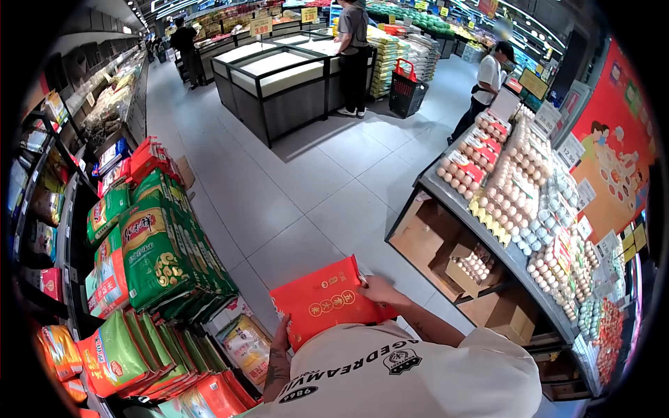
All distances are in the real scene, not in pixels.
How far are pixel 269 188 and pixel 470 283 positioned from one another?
1.70m

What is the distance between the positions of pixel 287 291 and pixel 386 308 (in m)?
0.33

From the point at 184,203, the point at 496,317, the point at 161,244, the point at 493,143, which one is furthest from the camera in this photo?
the point at 184,203

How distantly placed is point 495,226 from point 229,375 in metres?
1.62

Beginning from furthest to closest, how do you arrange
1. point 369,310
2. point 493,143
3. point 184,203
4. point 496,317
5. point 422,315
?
point 184,203
point 496,317
point 493,143
point 369,310
point 422,315

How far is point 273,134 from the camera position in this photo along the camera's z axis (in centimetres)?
188.2

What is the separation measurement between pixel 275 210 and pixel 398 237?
1.02m

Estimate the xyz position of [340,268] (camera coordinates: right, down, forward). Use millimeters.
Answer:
(12, 180, 677)

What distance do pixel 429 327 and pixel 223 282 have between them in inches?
48.28

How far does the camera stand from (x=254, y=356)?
103.9 centimetres

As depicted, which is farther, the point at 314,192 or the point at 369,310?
the point at 314,192

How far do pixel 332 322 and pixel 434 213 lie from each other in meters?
1.46

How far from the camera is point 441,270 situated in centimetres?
134.1

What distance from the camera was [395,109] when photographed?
2458 millimetres

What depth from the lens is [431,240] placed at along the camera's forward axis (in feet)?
5.05

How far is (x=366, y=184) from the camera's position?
1854mm

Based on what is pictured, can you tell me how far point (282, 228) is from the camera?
1685mm

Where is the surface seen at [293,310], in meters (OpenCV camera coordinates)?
(-0.143, 0.320, 0.638)

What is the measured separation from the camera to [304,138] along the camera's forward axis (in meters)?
2.14

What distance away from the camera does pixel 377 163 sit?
2.00 m

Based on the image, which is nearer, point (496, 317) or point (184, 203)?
point (496, 317)

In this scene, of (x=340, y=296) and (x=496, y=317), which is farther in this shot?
(x=496, y=317)

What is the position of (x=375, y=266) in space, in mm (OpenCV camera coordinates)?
(295, 407, 1562)
